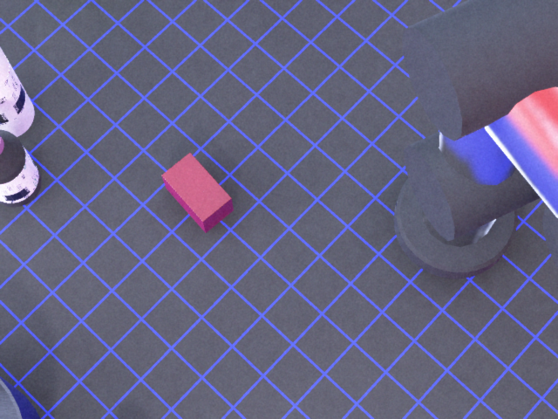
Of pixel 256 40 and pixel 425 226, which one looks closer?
pixel 425 226

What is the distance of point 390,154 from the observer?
3.874 ft

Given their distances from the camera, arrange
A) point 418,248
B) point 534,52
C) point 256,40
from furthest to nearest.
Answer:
point 256,40
point 418,248
point 534,52

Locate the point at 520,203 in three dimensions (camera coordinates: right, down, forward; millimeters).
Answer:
(225, -5, 980)

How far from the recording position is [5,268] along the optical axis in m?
1.144

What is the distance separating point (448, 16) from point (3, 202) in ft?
1.845

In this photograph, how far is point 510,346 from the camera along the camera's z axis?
3.652 feet

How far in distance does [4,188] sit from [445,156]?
1.527 feet

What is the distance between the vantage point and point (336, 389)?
1100mm

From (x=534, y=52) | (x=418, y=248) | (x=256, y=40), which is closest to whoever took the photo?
(x=534, y=52)

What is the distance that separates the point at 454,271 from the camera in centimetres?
110.6

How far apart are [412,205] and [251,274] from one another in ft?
0.617

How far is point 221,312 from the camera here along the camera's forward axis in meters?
1.127

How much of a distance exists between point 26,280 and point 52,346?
0.260ft

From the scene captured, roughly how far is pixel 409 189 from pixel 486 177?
0.196 m

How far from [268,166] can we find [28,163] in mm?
261

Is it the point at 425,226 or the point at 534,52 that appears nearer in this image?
the point at 534,52

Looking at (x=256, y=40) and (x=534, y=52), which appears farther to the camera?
(x=256, y=40)

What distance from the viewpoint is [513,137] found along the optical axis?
85.0cm

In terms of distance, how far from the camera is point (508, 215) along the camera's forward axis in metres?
1.121

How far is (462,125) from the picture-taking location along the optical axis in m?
0.819

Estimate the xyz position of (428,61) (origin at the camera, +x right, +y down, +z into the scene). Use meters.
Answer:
(0.117, -0.116, 0.828)

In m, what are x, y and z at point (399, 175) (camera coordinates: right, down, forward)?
(0.134, -0.038, 1.173)
